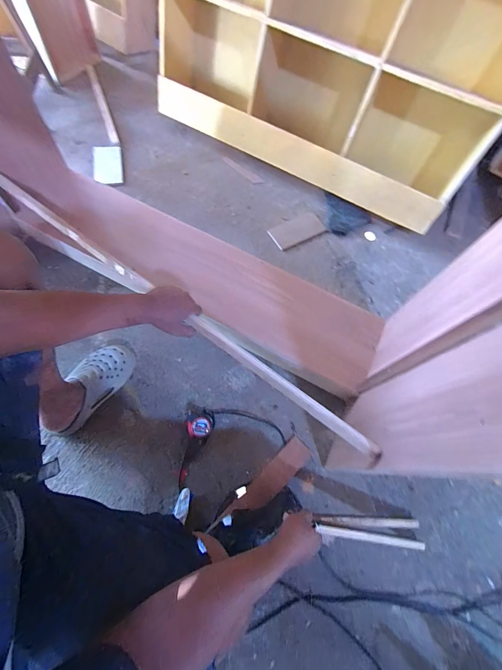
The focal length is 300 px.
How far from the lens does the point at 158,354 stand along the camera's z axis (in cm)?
88.3

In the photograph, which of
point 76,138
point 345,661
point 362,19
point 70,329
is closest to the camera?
point 70,329

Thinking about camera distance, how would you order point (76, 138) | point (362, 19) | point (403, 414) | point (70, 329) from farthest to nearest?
point (76, 138) → point (362, 19) → point (403, 414) → point (70, 329)

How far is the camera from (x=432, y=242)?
1.17 m

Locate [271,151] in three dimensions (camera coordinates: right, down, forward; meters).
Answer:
(0.081, -0.722, 1.164)

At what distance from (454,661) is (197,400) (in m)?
0.81

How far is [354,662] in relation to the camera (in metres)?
0.67

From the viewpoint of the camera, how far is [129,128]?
4.069 feet

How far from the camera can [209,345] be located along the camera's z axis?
907mm

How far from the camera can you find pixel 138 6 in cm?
132.3

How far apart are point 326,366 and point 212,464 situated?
40.9 centimetres

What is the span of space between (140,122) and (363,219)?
1.03 meters

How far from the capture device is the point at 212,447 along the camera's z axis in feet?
2.65

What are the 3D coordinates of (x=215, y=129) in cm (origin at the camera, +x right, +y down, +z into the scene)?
(-14.7, -85.2, 122.7)

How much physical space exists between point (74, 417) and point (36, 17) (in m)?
1.76

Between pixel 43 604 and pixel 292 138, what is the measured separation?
1.36 metres

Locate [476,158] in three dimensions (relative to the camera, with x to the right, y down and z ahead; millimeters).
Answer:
(732, -572, 957)

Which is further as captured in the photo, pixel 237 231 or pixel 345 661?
pixel 237 231

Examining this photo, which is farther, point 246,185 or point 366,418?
point 246,185

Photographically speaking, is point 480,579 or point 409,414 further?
point 480,579

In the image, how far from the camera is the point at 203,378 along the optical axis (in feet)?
2.87

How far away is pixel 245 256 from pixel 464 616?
1.07 m

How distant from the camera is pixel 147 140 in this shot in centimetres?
122.3
